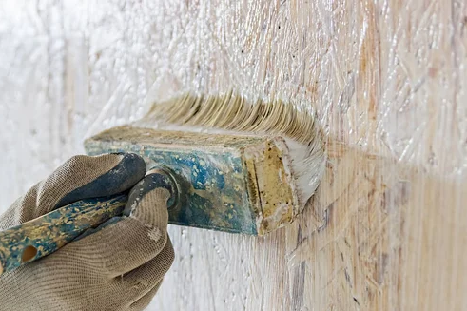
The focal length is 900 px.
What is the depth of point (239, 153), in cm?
45.2
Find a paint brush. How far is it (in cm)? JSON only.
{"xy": [202, 171], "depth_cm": 47.1}
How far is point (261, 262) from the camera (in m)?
0.524
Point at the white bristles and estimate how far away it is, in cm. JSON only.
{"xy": [256, 126], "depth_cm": 50.3}
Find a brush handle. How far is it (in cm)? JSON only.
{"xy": [44, 234], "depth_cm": 42.4}
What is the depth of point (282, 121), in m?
0.498
